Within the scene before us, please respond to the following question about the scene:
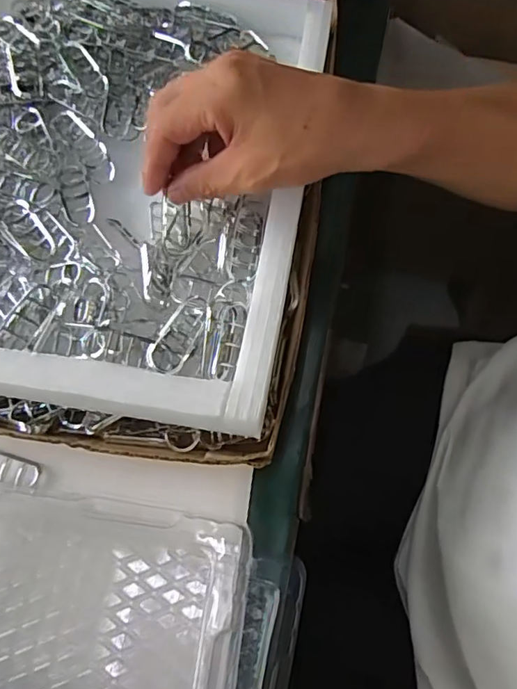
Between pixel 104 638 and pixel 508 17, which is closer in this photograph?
pixel 104 638

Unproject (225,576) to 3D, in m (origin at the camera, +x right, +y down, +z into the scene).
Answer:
(-0.017, 0.118, 0.274)

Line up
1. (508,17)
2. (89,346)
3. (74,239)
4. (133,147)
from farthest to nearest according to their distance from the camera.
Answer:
(508,17), (133,147), (74,239), (89,346)

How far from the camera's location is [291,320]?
36.7 cm

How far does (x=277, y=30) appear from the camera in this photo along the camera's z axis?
0.425m

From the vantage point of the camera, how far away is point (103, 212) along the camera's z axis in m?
0.370

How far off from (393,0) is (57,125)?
83.6 cm

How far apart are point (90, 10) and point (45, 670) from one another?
442 mm

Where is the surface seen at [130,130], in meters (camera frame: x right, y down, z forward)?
(-0.096, -0.160, 0.389)

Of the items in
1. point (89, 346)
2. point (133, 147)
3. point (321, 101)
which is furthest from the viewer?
point (133, 147)

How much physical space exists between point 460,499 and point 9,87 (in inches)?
17.48

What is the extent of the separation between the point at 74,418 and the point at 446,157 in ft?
0.979

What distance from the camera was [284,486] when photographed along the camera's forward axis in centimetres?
36.3

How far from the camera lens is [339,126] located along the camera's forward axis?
28.1 centimetres

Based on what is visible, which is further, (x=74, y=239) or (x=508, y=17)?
(x=508, y=17)

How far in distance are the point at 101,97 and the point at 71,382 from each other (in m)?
0.222

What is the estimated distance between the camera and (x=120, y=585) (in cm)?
28.9

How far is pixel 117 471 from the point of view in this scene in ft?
1.188

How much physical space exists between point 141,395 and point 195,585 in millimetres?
107

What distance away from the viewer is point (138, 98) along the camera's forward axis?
397 millimetres

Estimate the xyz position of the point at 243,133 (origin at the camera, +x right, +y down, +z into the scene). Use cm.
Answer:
(-0.9, -11.6, 28.6)

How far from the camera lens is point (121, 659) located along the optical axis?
0.906 ft

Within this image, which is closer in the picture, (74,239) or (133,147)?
(74,239)
